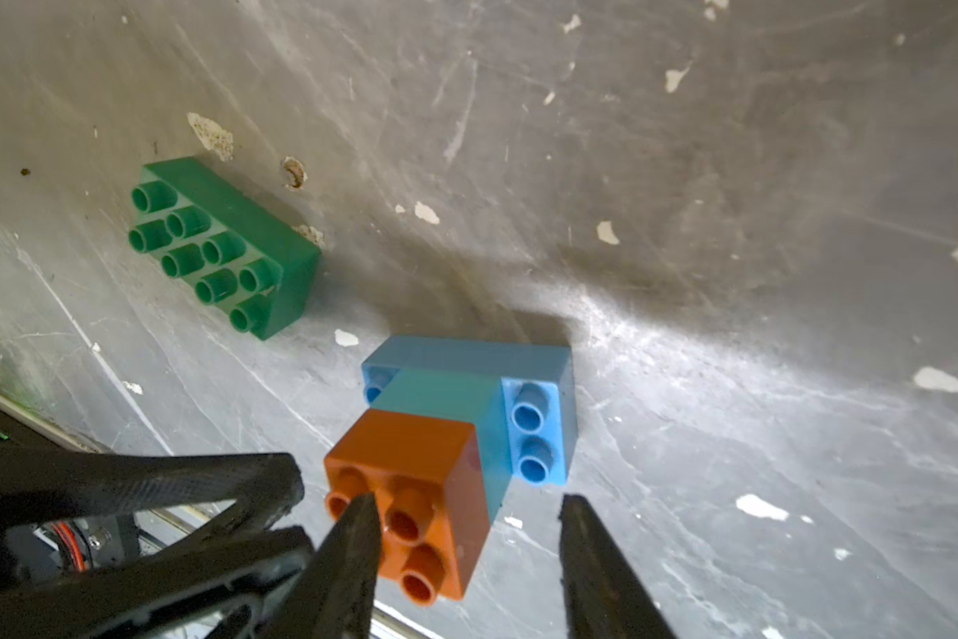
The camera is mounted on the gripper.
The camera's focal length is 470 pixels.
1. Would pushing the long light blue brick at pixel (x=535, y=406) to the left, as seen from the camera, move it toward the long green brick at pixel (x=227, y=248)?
yes
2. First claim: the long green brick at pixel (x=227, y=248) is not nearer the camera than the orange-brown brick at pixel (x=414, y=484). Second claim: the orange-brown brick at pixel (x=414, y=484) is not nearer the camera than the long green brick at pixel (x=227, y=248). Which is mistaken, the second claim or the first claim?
the second claim
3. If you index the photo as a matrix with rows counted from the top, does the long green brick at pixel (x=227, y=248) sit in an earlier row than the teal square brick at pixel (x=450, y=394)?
yes
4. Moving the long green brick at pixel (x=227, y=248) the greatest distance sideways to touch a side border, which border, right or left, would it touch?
right
